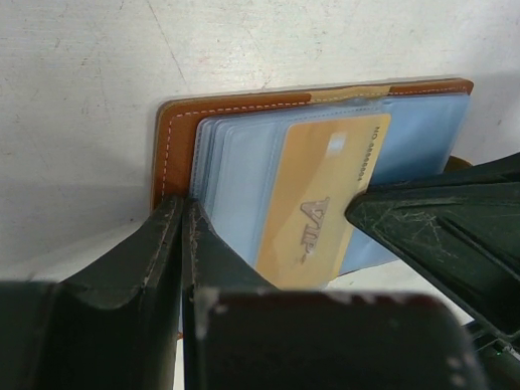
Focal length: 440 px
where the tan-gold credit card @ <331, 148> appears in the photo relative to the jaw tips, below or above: above
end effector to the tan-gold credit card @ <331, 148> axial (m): 0.026
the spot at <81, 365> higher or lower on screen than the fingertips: lower
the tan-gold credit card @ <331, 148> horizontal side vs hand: right
